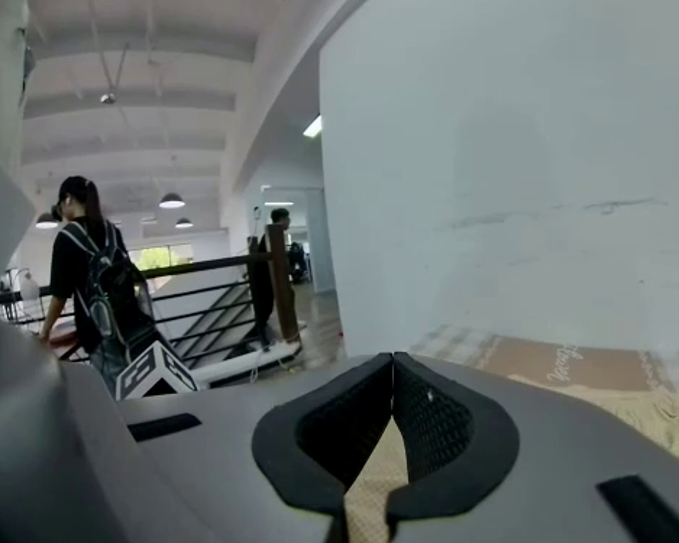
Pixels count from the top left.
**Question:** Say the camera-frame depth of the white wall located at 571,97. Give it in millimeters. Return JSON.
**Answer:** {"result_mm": 188}

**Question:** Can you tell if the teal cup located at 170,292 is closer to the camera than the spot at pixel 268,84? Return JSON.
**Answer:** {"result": null}

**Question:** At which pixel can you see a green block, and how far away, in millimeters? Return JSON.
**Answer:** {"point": null, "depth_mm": null}

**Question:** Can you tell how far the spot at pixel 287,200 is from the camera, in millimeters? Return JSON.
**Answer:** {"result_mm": 4617}

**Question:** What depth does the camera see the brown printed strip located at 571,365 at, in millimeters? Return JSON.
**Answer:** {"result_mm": 243}

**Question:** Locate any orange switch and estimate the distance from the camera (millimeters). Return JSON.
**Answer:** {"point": null, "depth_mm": null}

